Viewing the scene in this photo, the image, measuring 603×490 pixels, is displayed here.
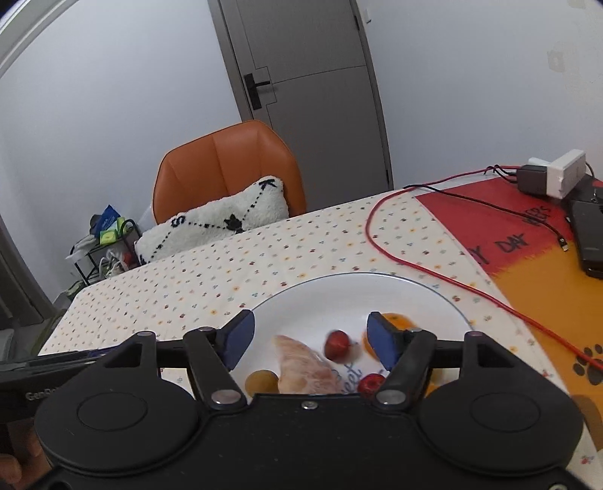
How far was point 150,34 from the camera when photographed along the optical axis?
1176 millimetres

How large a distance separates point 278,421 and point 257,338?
0.657 ft

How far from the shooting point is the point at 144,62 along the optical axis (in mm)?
1274

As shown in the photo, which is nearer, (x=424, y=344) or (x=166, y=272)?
(x=424, y=344)

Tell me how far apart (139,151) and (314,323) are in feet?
6.234

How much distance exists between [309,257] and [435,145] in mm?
1108

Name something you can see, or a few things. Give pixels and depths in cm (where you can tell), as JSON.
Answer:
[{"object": "charger", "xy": [550, 177]}, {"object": "plate", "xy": [302, 302], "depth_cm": 26.0}, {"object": "red cable", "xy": [416, 267]}, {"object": "small yellow fruit", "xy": [261, 381], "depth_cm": 19.8}, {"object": "peeled pale fruit segment", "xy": [305, 368]}]

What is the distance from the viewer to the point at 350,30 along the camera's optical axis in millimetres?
1359

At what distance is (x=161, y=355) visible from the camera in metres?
0.081

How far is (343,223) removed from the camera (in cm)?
42.4

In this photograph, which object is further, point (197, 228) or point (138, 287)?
point (197, 228)

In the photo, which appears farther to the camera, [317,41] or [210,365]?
[317,41]

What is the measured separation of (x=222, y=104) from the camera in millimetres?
1526

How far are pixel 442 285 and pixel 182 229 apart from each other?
69.2 cm

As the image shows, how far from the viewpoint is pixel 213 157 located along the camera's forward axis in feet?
2.780

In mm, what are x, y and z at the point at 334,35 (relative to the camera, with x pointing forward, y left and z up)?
(1373, -153, 1319)

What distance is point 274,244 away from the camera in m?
0.426

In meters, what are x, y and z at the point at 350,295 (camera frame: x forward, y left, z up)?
(0.255, -0.037, -0.043)
